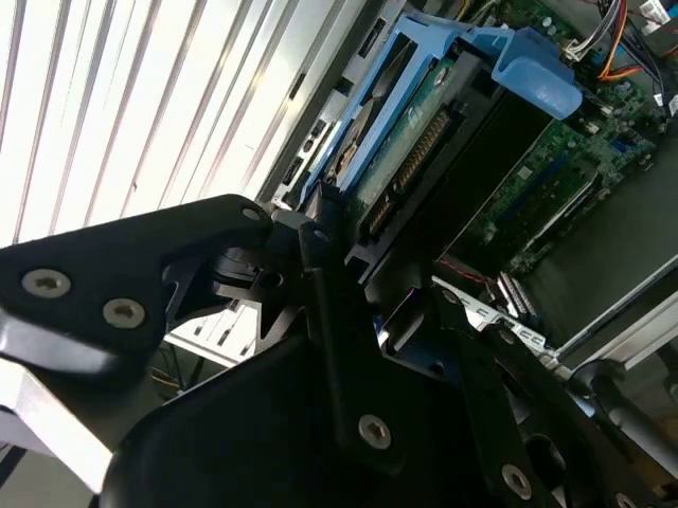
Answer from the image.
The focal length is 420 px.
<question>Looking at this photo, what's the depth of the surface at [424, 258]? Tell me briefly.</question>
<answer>Measured from the camera, the surface at [424, 258] is 5.1 in away.</answer>
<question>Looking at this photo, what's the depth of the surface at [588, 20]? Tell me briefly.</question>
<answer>Measured from the camera, the surface at [588, 20] is 15.8 in away.</answer>
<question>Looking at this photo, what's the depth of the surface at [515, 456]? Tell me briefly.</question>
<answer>Measured from the camera, the surface at [515, 456] is 2.9 in away.</answer>
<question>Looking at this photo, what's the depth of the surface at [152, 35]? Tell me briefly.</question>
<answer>Measured from the camera, the surface at [152, 35] is 17.3 in away.</answer>
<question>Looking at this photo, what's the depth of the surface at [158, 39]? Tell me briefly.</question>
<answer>Measured from the camera, the surface at [158, 39] is 17.4 in away.</answer>
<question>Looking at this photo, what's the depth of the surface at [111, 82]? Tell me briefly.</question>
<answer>Measured from the camera, the surface at [111, 82] is 18.3 in away.</answer>
